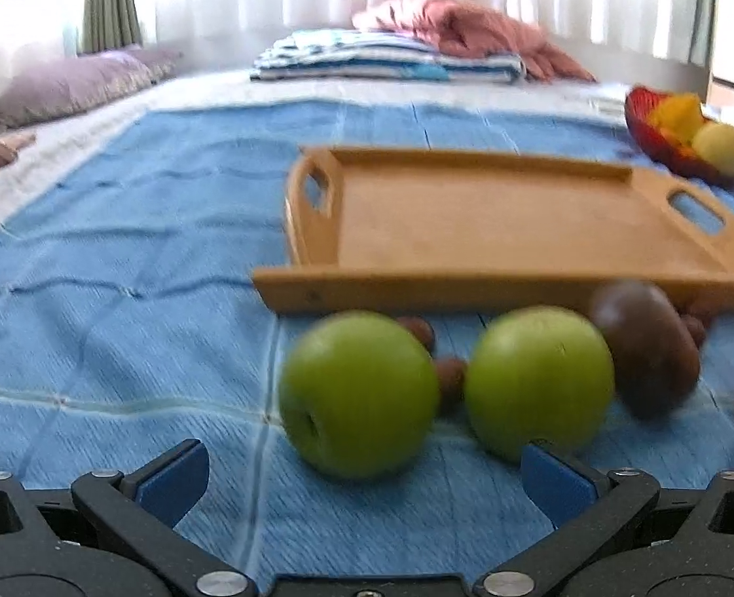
shallower of the spot at (63,189) and the spot at (431,142) - The spot at (63,189)
shallower of the spot at (694,514) and the spot at (143,203) - The spot at (694,514)
shallower of the spot at (37,67) and the spot at (660,554) - The spot at (660,554)
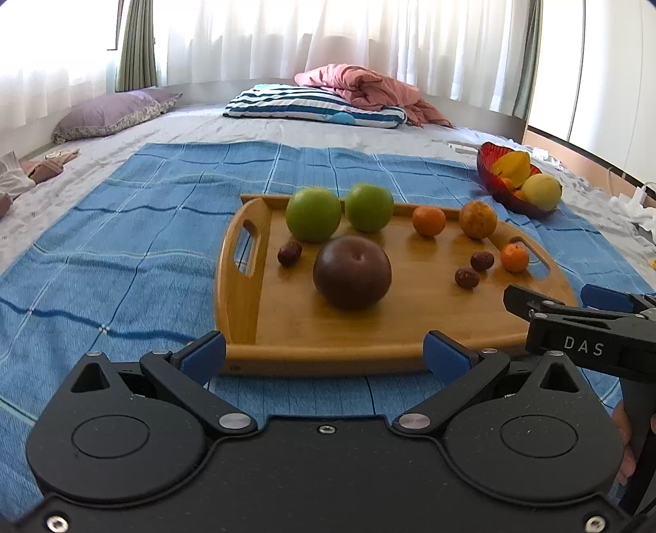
shallower of the spot at (405,379) and the spot at (492,295) - The spot at (405,379)
shallower of the spot at (279,221) and the spot at (380,302) - The spot at (380,302)
shallower of the spot at (319,37) and the spot at (462,361) - The spot at (462,361)
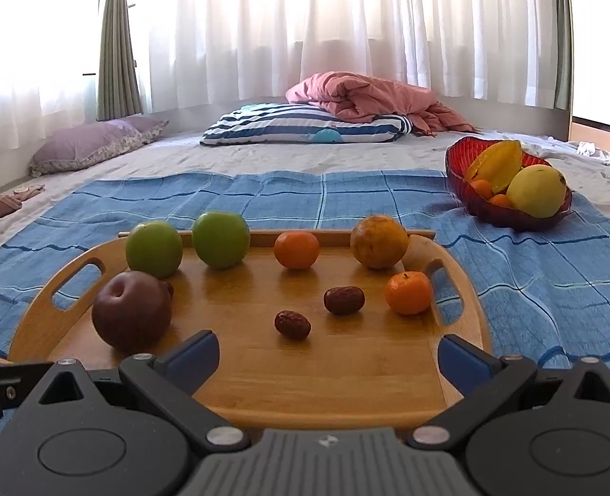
shallower of the spot at (276,80) and the spot at (512,263) - The spot at (512,263)
shallower of the spot at (284,130) and the spot at (457,57) - The spot at (284,130)
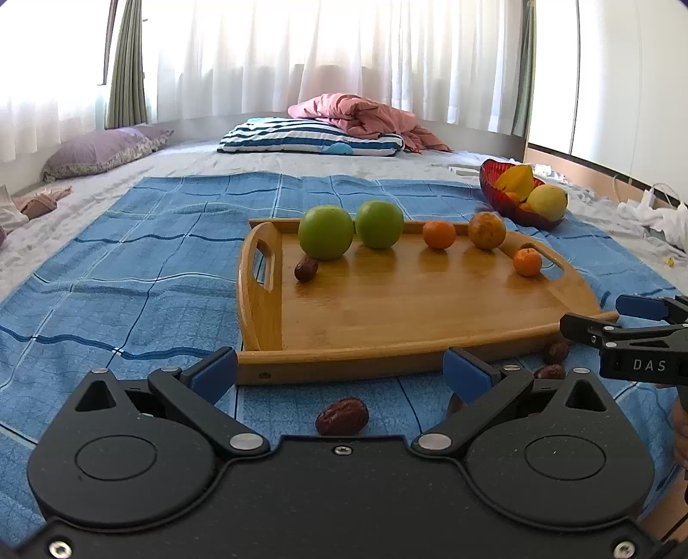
shallower of the spot at (116,241) and the spot at (483,147) - The spot at (116,241)
shallower of the spot at (397,422) and the spot at (398,161) - The spot at (397,422)
